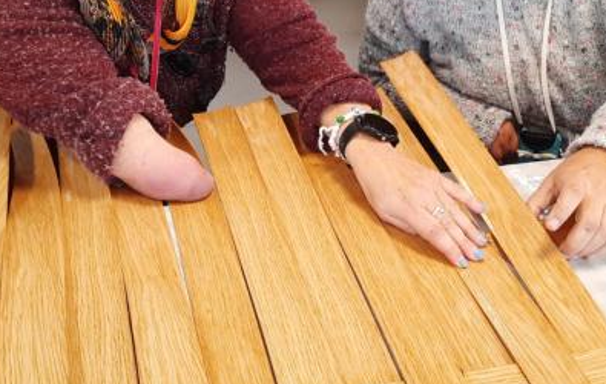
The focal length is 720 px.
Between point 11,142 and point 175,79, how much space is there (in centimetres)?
35

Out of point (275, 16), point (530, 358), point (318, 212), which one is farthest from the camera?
point (275, 16)

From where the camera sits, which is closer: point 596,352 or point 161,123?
point 596,352

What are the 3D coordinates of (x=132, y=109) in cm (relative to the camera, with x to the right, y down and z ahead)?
(-22, -11, 93)

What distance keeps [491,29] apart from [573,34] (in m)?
0.15

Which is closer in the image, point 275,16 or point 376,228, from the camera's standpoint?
point 376,228

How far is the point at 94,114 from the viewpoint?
91 centimetres

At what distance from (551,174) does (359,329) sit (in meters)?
0.38

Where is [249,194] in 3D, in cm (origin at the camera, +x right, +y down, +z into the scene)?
(-7, 0, 95)

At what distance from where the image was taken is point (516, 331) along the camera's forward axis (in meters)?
0.79

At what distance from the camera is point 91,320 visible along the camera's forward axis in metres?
0.78

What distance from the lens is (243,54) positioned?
121 centimetres

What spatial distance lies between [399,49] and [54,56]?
2.48ft

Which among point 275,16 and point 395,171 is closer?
point 395,171

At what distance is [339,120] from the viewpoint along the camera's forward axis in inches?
40.7

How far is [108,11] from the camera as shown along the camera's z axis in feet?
3.37

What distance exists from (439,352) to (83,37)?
62 centimetres

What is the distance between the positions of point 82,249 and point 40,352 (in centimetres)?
16

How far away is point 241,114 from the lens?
1.09 m

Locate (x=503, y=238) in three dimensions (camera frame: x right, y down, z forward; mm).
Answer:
(255, 59, 900)

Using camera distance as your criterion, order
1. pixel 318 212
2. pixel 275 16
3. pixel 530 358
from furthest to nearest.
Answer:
pixel 275 16 > pixel 318 212 > pixel 530 358

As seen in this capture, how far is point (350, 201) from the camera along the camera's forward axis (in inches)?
38.2

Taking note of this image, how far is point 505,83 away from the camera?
1346 mm
